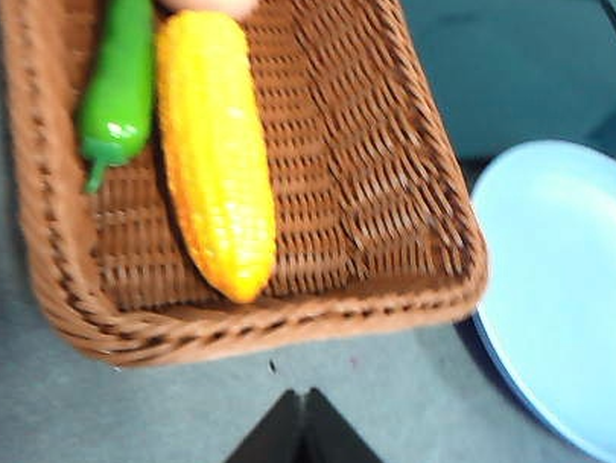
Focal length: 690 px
- Point to the basket.
- <384, 182>
- Pick the farther one: pixel <408, 349> or the green pepper.
- pixel <408, 349>
- Depth reading at the plate?
- approximately 42.9 centimetres
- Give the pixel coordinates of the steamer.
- I don't see any steamer in this image.
- How much distance separates the camera from the corn?
- approximately 29.0 centimetres
- I need to know: is pixel <417, 122> over 55 centimetres from the camera?
- no
- Estimate depth: pixel <92, 189>.
- approximately 29.4 centimetres
